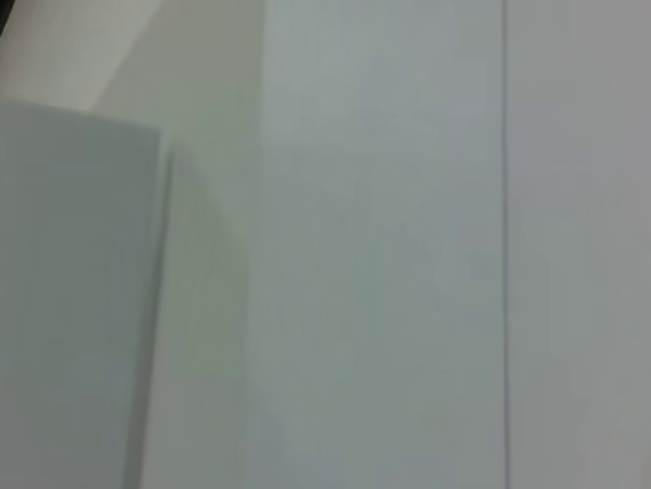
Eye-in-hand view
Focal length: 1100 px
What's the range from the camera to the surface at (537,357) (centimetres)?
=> About 63.0 cm.
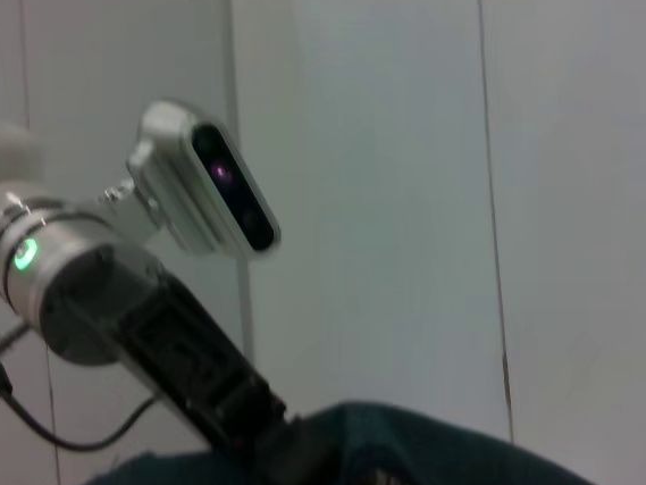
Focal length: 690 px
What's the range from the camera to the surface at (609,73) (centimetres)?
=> About 45.4 cm.
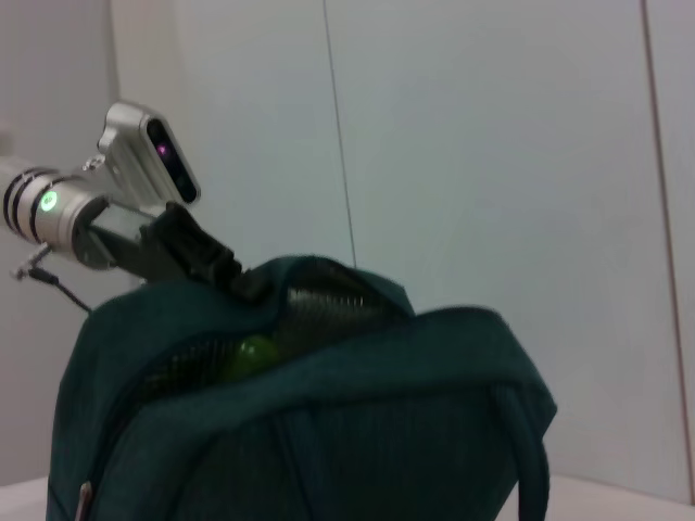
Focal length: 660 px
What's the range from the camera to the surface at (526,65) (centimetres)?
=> About 55.9 cm.
